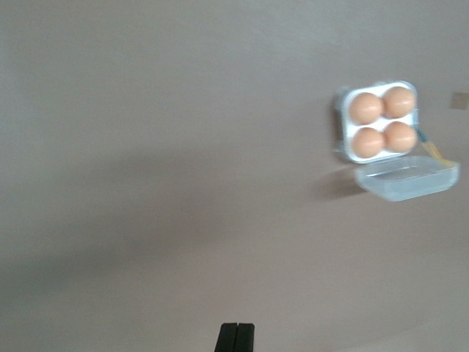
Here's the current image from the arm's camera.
In reality, the brown egg at (365, 108) is 1.7 in wide.
Measured from the camera, the brown egg at (365, 108) is 17.5 in away.
